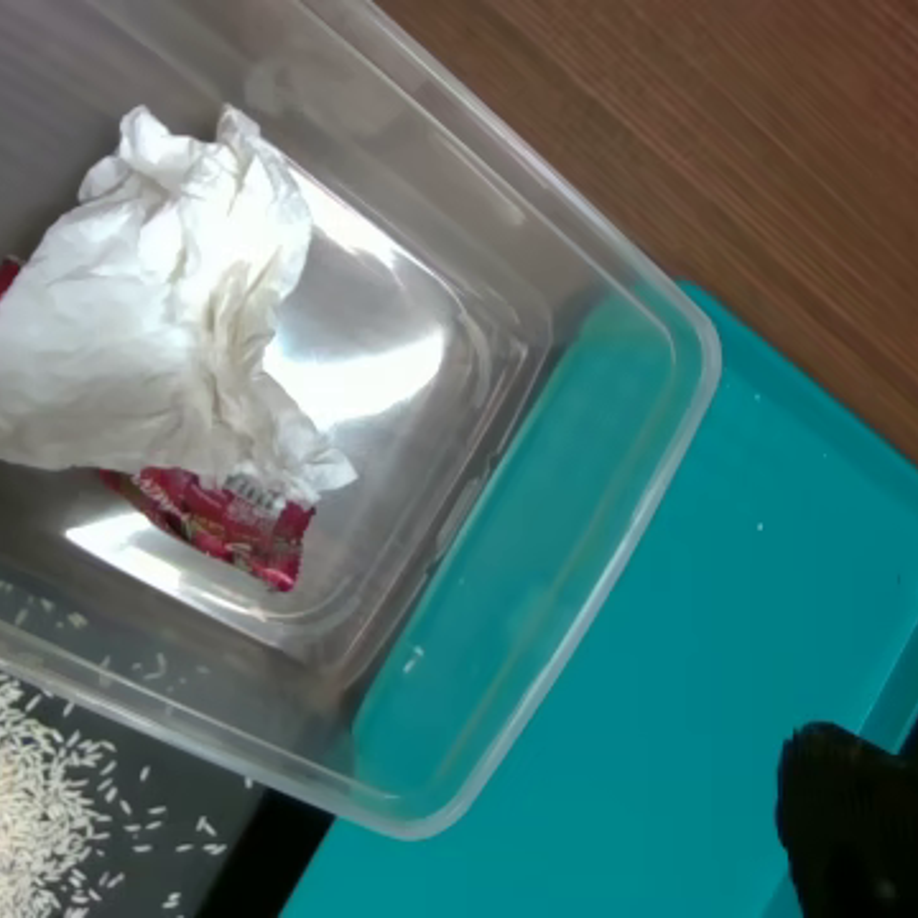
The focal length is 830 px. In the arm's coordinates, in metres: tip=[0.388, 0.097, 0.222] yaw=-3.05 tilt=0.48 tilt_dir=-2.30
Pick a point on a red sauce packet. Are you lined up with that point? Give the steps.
Red sauce packet: pixel (228, 521)
Spot straight below the gripper: (183, 490)
Error right in the image ~ 0.015 m
Error up in the image ~ -0.011 m
Image right, in the arm's axes = (cos(yaw), sin(yaw)) = (cos(-3.05), sin(-3.05)) = (-0.996, -0.091)
Image up, in the arm's axes = (-sin(yaw), cos(yaw)) = (0.091, -0.996)
Move = error right * image right + error up * image up = 0.015 * (-0.996, -0.091) + (-0.011) * (0.091, -0.996) = (-0.016, 0.010) m
Target = tip + move = (0.388, 0.097) + (-0.016, 0.010) = (0.372, 0.107) m
Distance to move = sqrt((-0.016)**2 + 0.010**2) = 0.019 m
Lined up (within 0.02 m)? 0.019 < 0.02, so yes
